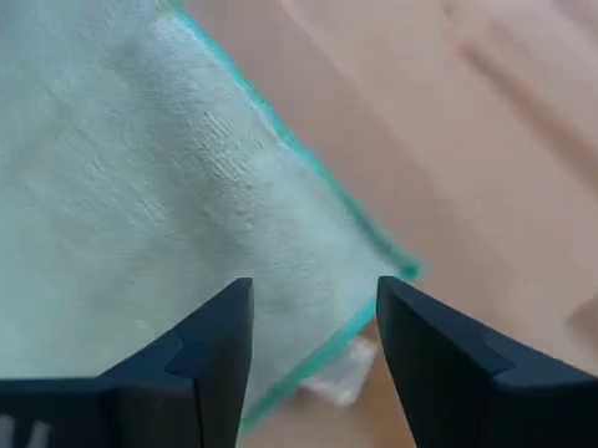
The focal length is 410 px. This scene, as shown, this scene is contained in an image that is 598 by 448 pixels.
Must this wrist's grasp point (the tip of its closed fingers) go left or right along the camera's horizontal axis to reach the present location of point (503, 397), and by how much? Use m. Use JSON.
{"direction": "right", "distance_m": 0.024}

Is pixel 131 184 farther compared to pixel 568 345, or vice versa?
pixel 131 184

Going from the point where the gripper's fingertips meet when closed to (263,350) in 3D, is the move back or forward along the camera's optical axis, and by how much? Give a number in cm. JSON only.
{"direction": "forward", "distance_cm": 6.1}

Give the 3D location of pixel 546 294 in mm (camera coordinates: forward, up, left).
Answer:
(166, -28, -99)

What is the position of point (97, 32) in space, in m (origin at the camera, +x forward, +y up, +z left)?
(0.194, 0.095, 0.100)

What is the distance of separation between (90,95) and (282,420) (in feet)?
0.574

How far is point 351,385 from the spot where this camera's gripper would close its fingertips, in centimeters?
7.6

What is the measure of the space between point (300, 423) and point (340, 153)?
116 millimetres

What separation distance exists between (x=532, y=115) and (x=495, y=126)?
0.053 ft

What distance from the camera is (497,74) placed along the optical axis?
0.589 ft

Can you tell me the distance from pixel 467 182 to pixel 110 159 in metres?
0.162

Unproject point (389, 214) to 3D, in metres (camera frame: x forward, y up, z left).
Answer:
(0.175, 0.004, -0.038)

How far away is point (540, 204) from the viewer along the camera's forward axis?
171 millimetres

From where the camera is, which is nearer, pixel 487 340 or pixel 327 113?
pixel 487 340

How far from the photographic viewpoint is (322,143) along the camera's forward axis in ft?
0.596

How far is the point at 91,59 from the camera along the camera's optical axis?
19.3cm

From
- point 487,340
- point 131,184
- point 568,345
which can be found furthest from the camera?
point 131,184

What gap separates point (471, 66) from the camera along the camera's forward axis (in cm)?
18.1

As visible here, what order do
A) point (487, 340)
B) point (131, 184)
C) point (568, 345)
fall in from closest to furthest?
point (487, 340)
point (568, 345)
point (131, 184)

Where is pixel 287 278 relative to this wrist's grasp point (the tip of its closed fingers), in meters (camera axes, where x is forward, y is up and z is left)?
(0.064, -0.004, 0.010)

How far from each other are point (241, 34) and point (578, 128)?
0.154 m

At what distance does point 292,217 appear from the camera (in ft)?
0.576

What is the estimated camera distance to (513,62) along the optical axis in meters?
0.180

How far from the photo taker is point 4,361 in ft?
0.590

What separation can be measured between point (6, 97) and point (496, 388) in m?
0.241

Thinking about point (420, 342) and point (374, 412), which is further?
point (374, 412)

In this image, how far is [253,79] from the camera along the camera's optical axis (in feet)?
0.618
